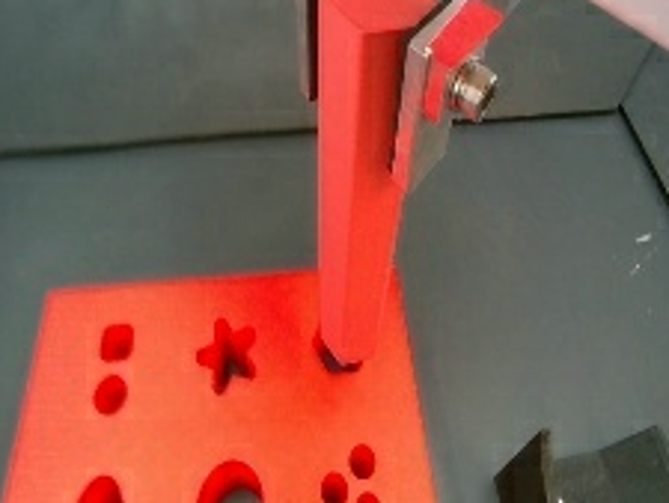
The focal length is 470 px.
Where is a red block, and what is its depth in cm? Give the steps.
Location: (150, 406)
Edges: (19, 430), (420, 430)
Size in pixels = 420 - 19 = 401 px
True size ≈ 23.1 cm
Depth = focal length · true size / size in pixels = 470 · 23.1 / 401 = 27.1 cm
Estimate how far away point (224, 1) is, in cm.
41.5
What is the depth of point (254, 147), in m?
0.44
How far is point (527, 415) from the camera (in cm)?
34.0
